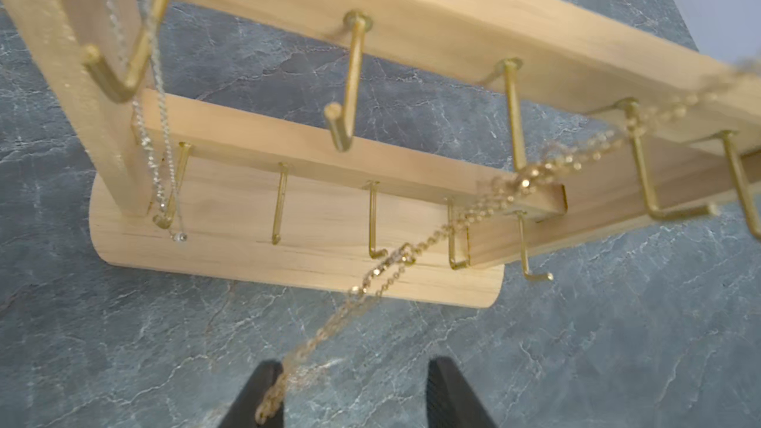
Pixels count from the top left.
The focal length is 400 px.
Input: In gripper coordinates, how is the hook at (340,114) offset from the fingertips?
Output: 0.1cm to the left, 6.1cm up, 0.9cm forward
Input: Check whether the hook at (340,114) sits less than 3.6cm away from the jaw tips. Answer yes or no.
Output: no
